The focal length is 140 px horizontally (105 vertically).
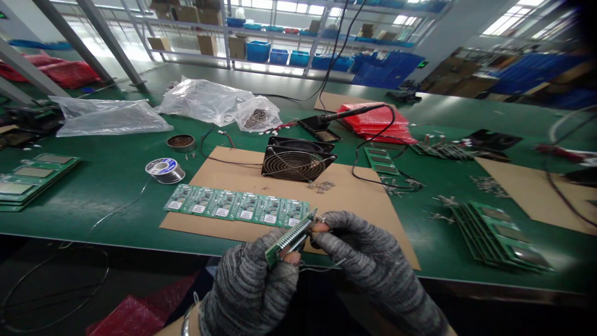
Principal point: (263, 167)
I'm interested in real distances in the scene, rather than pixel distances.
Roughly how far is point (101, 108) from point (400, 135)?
3.099 feet

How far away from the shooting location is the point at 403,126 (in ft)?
1.574

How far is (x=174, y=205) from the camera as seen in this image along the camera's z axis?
0.875 ft

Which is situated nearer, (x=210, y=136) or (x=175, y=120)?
(x=210, y=136)

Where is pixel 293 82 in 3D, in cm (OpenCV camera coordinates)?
(95.1, -351.7, 452.4)

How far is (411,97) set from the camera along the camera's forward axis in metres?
0.782

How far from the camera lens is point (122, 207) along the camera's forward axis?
0.274 meters

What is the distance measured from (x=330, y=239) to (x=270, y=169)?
188mm

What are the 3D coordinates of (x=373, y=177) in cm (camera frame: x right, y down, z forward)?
(27.8, 3.4, 36.5)

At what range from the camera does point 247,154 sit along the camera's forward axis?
0.387m

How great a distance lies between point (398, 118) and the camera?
0.491 m

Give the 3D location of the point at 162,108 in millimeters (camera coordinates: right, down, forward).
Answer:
(-338, -261, 483)

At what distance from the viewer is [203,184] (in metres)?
0.307

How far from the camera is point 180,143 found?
391mm

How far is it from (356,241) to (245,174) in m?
0.243

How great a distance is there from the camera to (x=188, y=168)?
1.136 ft

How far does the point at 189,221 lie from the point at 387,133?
2.127 ft

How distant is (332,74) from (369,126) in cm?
537.8

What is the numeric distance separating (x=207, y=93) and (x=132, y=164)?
1.025 feet
